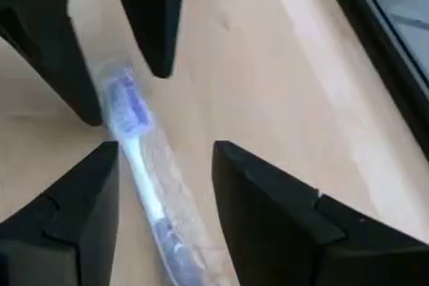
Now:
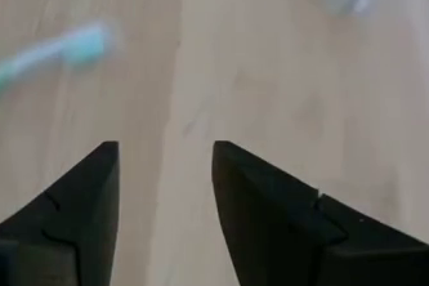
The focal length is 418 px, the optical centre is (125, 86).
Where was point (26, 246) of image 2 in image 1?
on the gripper
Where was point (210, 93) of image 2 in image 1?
out of view
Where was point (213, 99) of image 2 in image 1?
out of view
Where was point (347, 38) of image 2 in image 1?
[196, 26]
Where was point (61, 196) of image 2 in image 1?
on the gripper
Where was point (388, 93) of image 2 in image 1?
[268, 90]
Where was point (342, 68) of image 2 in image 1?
[195, 70]
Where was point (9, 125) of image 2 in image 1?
out of view
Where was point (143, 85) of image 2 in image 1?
out of view
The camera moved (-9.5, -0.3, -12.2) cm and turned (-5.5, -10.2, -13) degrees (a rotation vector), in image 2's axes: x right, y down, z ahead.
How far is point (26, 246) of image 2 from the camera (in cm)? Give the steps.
Same point in image 1: it moves with the camera, so can't triangulate
Depth ~ 3.8 cm
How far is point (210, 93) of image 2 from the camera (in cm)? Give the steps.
Same point in image 1: out of view, so can't triangulate
Depth ~ 28.2 cm
